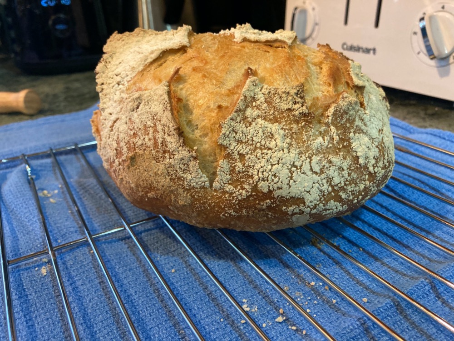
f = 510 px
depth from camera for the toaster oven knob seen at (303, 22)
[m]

0.573m

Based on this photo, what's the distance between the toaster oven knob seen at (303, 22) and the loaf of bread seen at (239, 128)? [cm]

26.4cm

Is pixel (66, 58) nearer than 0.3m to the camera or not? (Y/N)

N

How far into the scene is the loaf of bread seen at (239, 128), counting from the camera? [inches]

14.2in

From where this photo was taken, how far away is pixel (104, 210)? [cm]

43.9cm

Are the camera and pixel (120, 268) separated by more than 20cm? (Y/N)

Y

